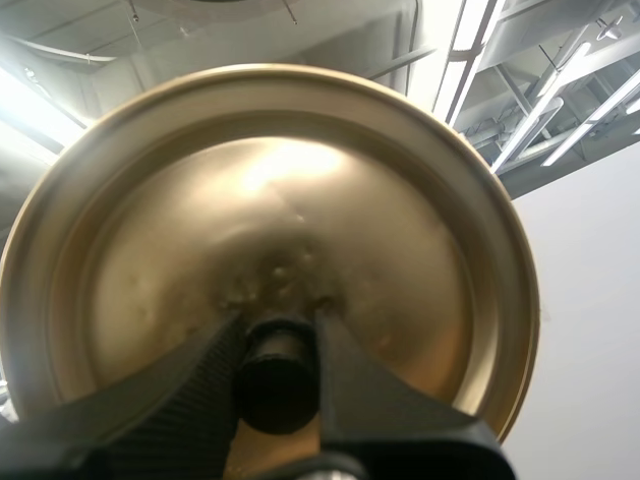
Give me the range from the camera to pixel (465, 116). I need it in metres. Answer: 3.547 metres
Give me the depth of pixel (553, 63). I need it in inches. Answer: 121.6 inches
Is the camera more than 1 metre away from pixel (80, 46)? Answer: yep
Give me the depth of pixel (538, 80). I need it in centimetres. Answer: 333.1 centimetres
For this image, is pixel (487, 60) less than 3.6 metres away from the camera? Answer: yep
